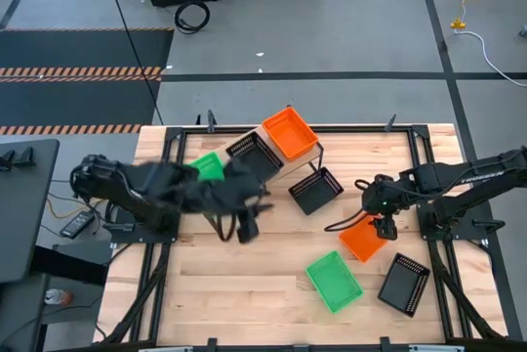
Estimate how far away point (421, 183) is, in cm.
69.8
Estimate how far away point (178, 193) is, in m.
0.537
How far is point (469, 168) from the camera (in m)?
0.685
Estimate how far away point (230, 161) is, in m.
0.667
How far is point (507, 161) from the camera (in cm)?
67.1
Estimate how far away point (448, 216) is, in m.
0.891
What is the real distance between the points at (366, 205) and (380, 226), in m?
0.068
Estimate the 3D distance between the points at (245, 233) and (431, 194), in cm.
41.3
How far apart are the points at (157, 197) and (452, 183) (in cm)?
59.8
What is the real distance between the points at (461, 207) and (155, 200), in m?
0.784
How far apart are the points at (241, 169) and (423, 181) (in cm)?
40.1
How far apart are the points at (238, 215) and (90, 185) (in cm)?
31.1
